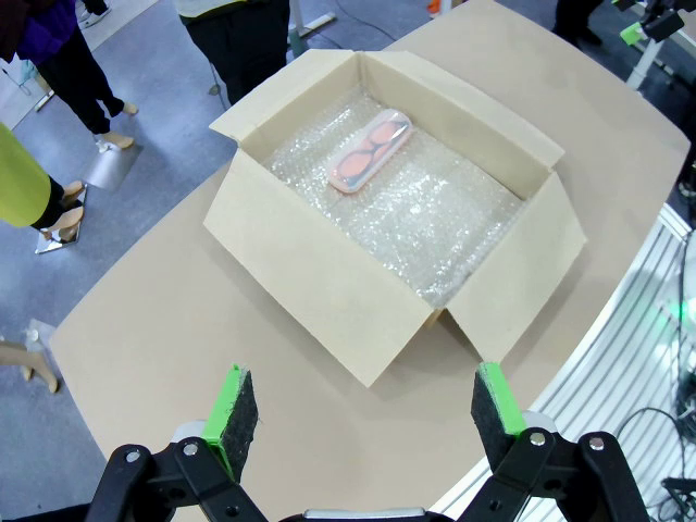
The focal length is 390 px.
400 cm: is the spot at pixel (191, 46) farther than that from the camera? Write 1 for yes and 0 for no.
0
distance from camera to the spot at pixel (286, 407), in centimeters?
49.1 cm
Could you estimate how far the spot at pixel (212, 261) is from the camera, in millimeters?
573 mm
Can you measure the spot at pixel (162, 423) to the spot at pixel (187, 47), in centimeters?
243.5 cm
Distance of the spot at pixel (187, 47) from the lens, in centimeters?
212.0 cm
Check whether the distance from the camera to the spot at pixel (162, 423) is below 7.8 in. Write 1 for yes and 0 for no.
0
